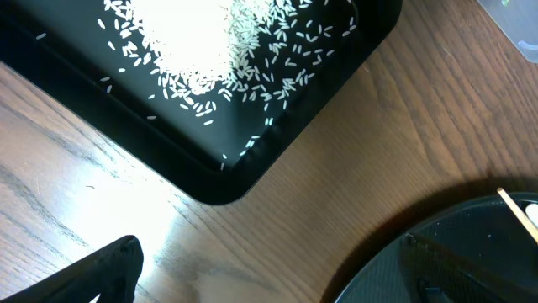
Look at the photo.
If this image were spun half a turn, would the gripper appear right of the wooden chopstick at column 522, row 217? yes
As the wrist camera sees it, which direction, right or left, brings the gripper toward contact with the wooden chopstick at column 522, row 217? right
